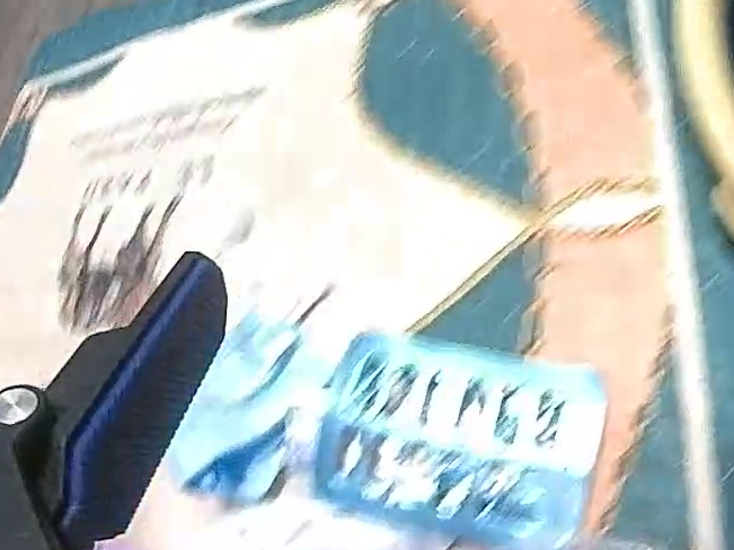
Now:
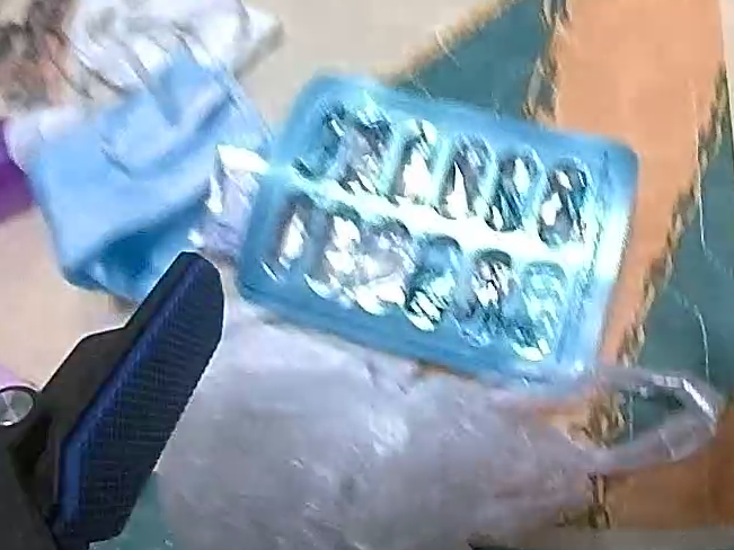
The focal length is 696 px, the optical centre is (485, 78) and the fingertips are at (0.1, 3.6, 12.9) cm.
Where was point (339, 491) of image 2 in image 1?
out of view
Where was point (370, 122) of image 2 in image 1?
[401, 366]
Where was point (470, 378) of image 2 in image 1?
out of view
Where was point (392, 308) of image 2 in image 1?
[422, 505]
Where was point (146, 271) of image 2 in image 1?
[245, 480]
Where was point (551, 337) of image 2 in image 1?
[543, 519]
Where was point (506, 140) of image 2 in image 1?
[504, 373]
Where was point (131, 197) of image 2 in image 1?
[227, 428]
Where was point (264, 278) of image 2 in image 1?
[330, 485]
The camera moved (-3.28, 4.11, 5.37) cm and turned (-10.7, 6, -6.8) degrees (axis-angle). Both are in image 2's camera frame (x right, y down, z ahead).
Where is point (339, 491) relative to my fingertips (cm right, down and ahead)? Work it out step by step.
Same point in image 1: out of view, so can't triangulate
Estimated depth ≈ 11.9 cm
Right of the camera ≈ -2.9 cm
Down from the camera ≈ 8.3 cm
Offset = (right, down, depth) − fingertips = (-2.9, 8.3, 11.9) − (0.1, 3.6, 12.9) = (-3.0, 4.7, -1.0) cm
Between the fingers? no
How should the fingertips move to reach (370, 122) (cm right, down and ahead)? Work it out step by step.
Same point in image 1: (401, 366)
Lens distortion: too large to triangulate
Estimated depth ≈ 18.4 cm
Right of the camera = (x − centre x) × depth ÷ focal length = (370 − 485) × 18.4 ÷ 696 = -3.0 cm
Down from the camera = (y − centre y) × depth ÷ focal length = (122 − 78) × 18.4 ÷ 696 = 1.2 cm
Offset = (right, down, depth) − fingertips = (-3.0, 1.2, 18.4) − (0.1, 3.6, 12.9) = (-3.1, -2.4, 5.5) cm
Between the fingers? no
